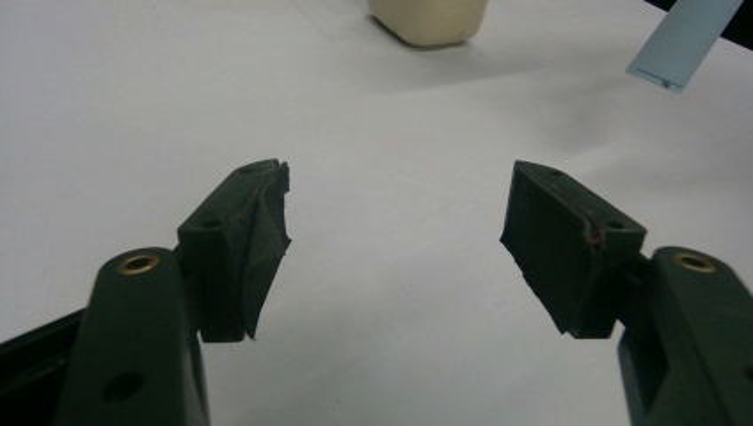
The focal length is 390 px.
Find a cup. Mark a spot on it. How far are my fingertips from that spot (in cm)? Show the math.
Where the fingertips would meet: pixel (393, 196), depth ~ 10.8 cm
Cup: pixel (430, 20), depth ~ 29.4 cm
Ahead = object depth - fingertip depth = 29.4 - 10.8 = 18.6 cm
Right of the fingertips ~ 3.7 cm
Down from the fingertips ~ -14.3 cm
Total distance = sqrt(ahead**2 + right**2 + down**2) = sqrt(18.6**2 + 3.7**2 + (-14.3)**2) = 23.8 cm
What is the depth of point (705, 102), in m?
0.35
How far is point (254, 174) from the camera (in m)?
0.10
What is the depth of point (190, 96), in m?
0.22
